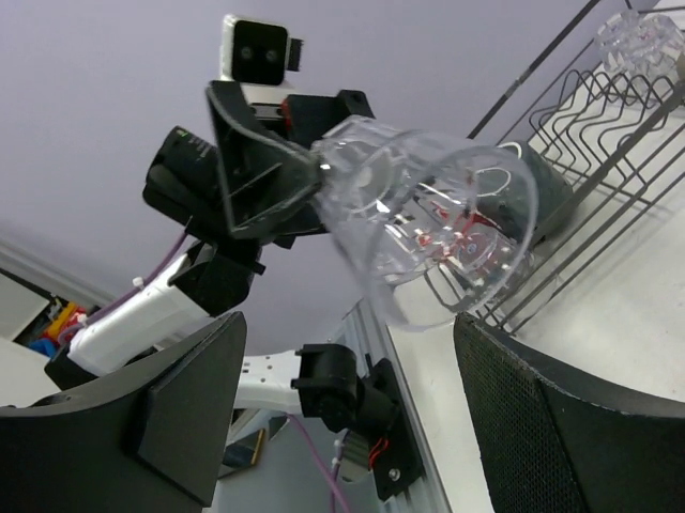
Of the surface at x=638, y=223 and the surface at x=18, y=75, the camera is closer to the surface at x=638, y=223.
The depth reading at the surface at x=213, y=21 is 57.6 centimeters.
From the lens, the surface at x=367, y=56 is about 62.7 centimeters away.
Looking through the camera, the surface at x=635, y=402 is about 7.0 centimeters away.
